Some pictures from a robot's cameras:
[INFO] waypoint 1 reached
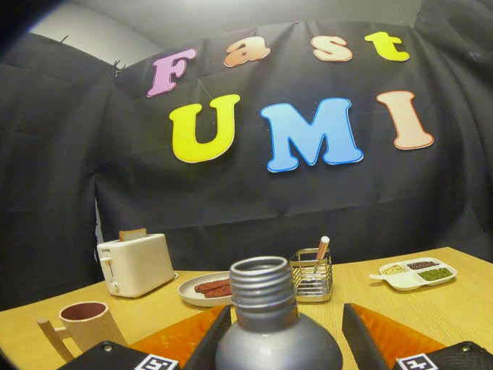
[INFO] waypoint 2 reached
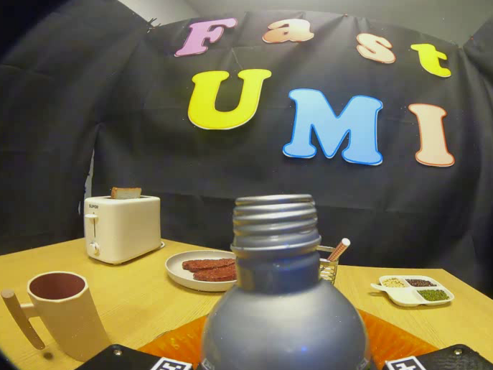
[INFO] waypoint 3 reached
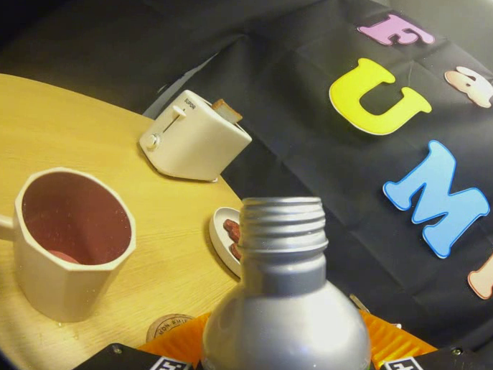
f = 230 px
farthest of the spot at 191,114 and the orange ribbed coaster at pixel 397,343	The spot at 191,114
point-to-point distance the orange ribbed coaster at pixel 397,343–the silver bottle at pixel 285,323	0.060 meters
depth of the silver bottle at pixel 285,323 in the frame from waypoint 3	0.063 meters
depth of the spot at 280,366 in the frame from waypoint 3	0.052 meters
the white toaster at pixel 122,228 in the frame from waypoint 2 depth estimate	0.499 meters
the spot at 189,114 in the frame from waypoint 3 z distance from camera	0.403 meters
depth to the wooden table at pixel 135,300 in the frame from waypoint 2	0.310 meters
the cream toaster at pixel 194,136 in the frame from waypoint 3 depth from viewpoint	0.419 meters
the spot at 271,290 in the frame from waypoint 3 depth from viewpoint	0.071 meters
